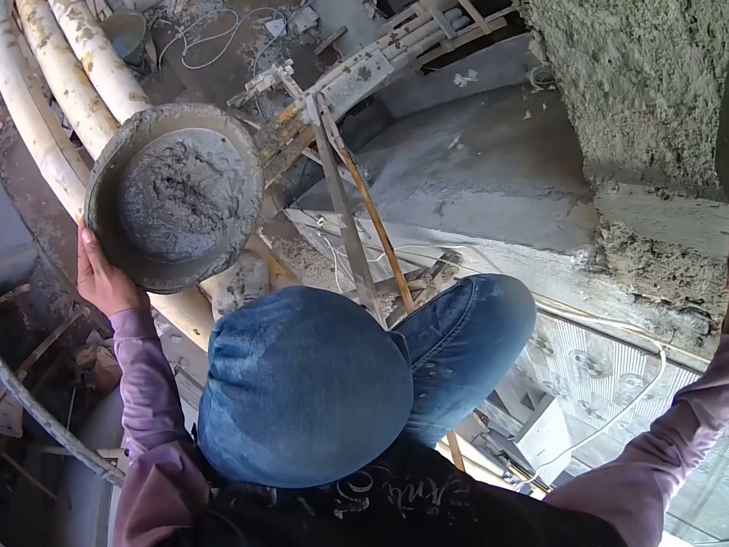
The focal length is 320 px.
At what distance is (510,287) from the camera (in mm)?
439

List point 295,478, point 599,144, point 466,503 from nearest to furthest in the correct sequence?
point 295,478
point 466,503
point 599,144

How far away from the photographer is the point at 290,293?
0.671 feet

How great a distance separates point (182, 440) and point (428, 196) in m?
1.158

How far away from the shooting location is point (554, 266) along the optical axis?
639mm

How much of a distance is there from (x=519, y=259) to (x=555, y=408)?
0.969 meters

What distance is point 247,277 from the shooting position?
0.542 metres

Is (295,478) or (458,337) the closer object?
(295,478)

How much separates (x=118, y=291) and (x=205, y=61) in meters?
3.196

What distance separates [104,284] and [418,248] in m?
1.057

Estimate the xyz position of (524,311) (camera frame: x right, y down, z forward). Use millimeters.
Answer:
(241, 59, 432)

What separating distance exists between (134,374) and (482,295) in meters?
0.482

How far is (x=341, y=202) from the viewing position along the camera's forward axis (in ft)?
3.350

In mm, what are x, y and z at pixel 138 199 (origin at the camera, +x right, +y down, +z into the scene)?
(-332, -105, 366)

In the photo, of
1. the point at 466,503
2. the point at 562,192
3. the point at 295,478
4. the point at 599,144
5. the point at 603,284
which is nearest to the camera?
the point at 295,478

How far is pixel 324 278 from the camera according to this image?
3.551 m

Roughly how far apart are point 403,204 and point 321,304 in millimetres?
1164

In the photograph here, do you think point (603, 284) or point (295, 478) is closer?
point (295, 478)

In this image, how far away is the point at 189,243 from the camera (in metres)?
0.408

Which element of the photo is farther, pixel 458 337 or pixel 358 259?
pixel 358 259

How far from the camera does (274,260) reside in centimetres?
61.0

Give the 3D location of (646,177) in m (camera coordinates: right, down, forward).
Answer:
(0.381, -0.127, 0.279)

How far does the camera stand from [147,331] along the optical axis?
1.030 feet
